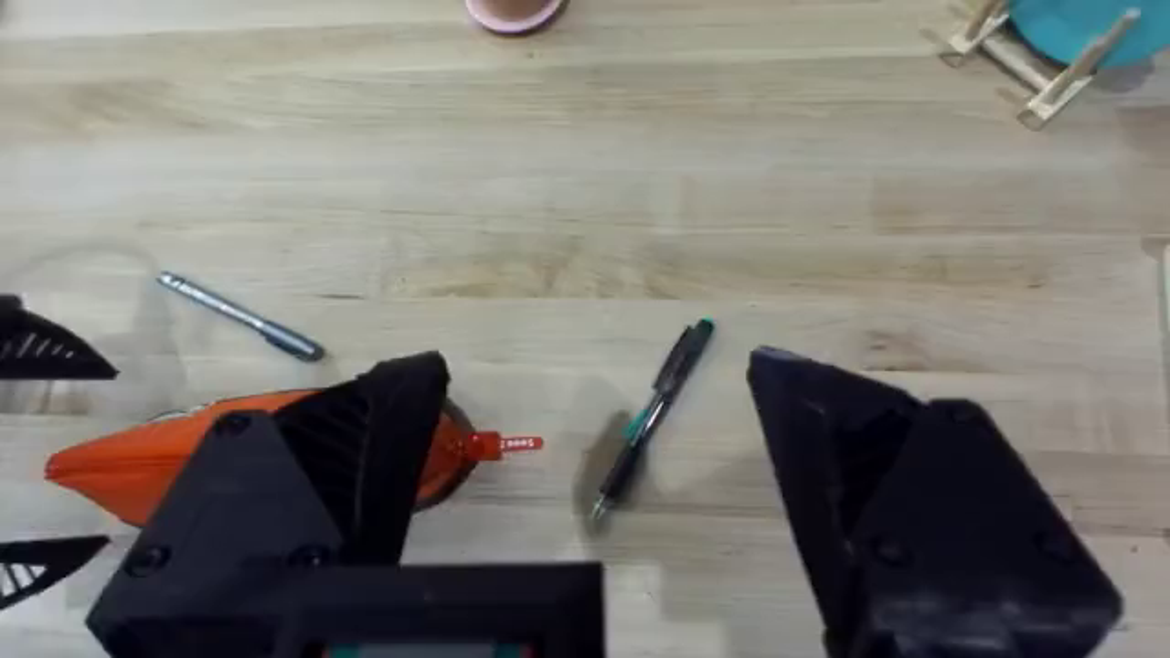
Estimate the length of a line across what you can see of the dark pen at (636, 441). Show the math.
True size ≈ 14.0 cm
Edge pixels: (594, 519), (702, 320)
Size in the image = √((702 - 594)² + (519 - 320)²) = 226 px
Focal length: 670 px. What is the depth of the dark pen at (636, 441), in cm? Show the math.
Distance = focal length · true size / size in the image = 670 · 14.0 / 226 = 41.5 cm
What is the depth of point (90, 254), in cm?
50.6
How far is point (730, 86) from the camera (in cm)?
47.6
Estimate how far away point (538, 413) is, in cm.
43.1
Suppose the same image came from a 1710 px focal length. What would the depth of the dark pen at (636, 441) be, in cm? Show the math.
Distance = focal length · true size / size in the image = 1710 · 14.0 / 226 = 105.9 cm
